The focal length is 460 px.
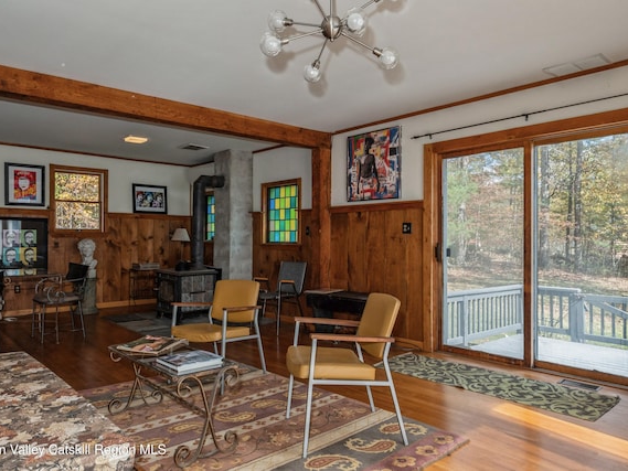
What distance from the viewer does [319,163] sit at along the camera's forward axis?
589 centimetres

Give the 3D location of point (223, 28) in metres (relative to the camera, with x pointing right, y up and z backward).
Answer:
(-0.59, 1.34, -2.96)

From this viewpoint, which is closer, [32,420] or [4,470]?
[4,470]

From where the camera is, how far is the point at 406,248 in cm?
506

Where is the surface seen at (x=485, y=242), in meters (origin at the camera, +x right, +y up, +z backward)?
(1.69, -0.07, -4.53)

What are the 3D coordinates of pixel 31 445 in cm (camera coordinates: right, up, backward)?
(-104, -77, -168)

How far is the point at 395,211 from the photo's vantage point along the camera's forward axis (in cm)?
516

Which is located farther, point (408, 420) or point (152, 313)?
point (152, 313)

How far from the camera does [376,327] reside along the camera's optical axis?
287 centimetres

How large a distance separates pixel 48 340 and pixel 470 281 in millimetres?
4758

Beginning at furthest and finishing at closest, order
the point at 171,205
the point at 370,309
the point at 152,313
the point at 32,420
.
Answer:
1. the point at 171,205
2. the point at 152,313
3. the point at 370,309
4. the point at 32,420

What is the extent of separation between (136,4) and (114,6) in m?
0.14

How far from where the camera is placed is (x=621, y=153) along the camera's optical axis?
3691mm

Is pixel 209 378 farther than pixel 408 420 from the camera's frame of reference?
Yes

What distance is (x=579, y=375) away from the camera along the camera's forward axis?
3842 mm

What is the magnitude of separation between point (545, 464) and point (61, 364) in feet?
13.1

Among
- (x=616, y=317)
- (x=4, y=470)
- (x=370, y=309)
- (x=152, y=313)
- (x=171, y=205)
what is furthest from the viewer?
(x=171, y=205)

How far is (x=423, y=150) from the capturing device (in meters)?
4.88

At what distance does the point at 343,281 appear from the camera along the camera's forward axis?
5755 millimetres

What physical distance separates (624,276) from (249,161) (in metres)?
5.20

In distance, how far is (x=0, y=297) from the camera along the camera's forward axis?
5.13 metres

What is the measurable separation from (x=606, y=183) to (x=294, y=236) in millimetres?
3987

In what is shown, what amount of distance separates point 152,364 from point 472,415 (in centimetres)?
208
